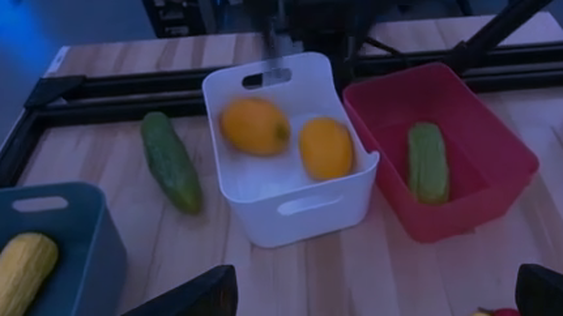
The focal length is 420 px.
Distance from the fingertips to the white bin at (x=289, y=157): 38.2 centimetres.
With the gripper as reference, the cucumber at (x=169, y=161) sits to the left.
